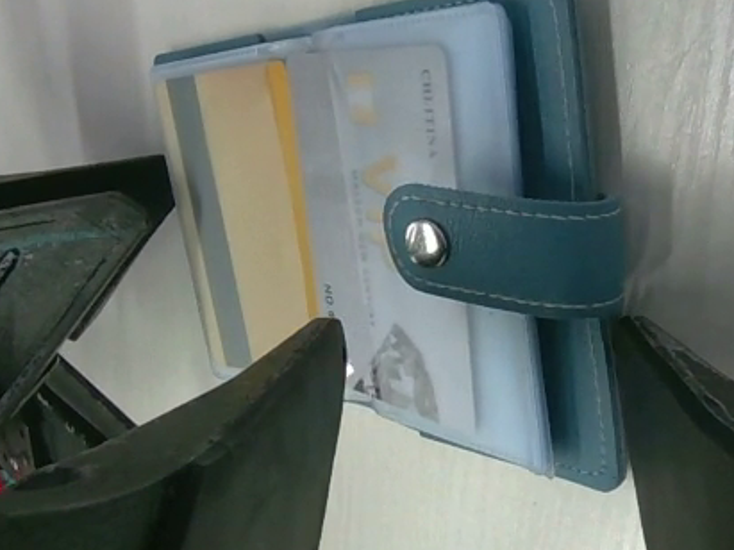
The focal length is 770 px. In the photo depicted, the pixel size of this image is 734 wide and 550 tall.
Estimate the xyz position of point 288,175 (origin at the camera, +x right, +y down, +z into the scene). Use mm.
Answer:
(-19, -25, 195)

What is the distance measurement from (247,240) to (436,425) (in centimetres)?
7.5

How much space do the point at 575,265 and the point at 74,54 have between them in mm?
242

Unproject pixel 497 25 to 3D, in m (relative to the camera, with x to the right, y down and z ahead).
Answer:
(0.023, -0.045, 0.135)

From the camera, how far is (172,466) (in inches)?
3.23

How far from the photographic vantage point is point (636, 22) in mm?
128

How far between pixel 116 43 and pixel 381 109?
15.3 centimetres

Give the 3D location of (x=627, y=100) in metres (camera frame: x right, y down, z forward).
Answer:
(0.047, -0.032, 0.134)

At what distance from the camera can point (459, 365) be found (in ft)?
0.541

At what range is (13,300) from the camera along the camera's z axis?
230 millimetres

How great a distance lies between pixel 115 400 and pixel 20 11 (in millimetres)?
172

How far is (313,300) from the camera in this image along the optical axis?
0.202m

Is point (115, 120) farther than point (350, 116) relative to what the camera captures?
Yes

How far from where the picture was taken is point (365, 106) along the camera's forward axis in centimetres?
16.5

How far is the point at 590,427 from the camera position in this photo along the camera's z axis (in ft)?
0.499

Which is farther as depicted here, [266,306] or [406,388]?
[266,306]

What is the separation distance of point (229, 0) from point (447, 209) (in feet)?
0.366

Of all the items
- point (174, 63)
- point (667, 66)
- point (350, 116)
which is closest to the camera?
point (667, 66)

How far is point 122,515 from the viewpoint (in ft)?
0.213

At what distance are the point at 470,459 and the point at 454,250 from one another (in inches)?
2.83

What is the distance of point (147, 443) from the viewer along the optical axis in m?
0.092

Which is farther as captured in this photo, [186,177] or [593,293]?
[186,177]

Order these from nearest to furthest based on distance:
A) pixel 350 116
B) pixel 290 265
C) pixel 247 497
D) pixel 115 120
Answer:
pixel 247 497
pixel 350 116
pixel 290 265
pixel 115 120
